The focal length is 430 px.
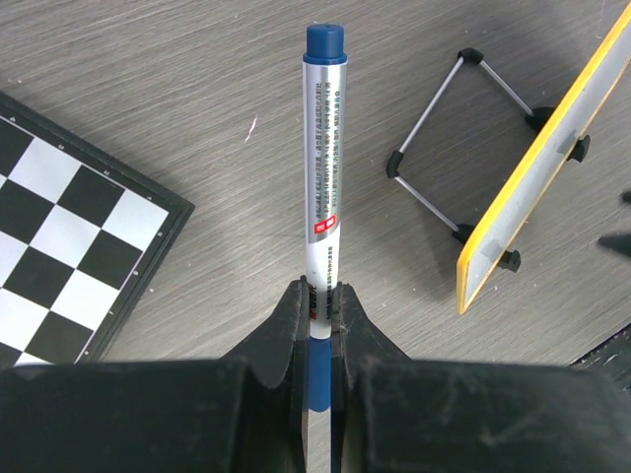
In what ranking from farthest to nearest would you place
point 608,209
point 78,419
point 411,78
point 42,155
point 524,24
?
point 608,209, point 524,24, point 411,78, point 42,155, point 78,419

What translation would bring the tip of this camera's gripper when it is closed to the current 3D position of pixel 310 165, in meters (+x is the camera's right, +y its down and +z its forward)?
(-0.002, -0.038, -0.035)

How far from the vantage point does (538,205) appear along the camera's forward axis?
447mm

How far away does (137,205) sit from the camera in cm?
33.1

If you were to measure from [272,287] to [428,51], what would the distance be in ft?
0.877

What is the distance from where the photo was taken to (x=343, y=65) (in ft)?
0.331

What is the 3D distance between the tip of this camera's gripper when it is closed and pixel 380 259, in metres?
0.263

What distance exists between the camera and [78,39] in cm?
33.2

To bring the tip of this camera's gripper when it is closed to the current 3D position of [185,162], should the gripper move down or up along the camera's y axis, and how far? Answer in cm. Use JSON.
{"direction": "up", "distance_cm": 8.1}

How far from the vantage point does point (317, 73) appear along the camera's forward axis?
0.326ft

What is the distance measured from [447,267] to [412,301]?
0.162 feet

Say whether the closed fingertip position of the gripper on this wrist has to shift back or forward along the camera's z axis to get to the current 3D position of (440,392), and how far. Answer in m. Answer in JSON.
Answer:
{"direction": "back", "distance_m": 0.117}

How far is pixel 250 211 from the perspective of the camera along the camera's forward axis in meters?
0.373

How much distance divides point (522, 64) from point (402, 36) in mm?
135

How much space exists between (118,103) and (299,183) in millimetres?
159

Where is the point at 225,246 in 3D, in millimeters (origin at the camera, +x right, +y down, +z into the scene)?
(-77, 9, 369)

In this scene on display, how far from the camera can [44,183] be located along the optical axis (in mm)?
314

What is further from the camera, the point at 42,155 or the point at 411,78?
the point at 411,78

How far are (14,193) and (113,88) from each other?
109 mm

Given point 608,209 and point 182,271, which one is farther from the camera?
point 608,209

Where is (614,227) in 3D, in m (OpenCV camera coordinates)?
(0.342, -0.011, 0.475)

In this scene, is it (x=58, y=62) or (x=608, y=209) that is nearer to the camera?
(x=58, y=62)

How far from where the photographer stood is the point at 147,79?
0.346m

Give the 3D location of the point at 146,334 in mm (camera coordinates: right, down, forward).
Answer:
(-141, 82, 357)

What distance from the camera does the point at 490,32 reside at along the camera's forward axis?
42.0cm

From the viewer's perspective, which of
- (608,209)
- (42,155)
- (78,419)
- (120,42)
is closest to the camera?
(78,419)

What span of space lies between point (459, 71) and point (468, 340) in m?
0.271
